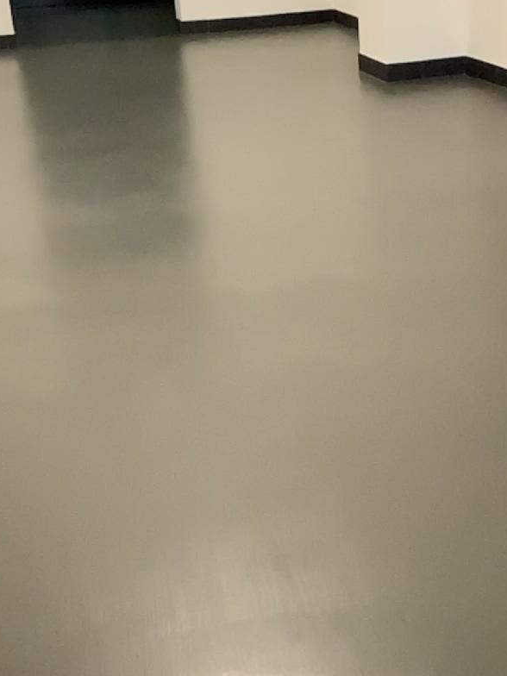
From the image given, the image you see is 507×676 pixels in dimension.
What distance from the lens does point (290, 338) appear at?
350cm

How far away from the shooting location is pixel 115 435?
2.99m

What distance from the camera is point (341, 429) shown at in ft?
9.57

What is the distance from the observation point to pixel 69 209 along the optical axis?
4964 millimetres

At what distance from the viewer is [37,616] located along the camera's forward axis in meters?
2.26

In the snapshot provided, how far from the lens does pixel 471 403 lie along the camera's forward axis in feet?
9.83

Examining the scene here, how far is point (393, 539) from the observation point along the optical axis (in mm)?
2415

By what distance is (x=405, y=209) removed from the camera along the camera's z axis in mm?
4627
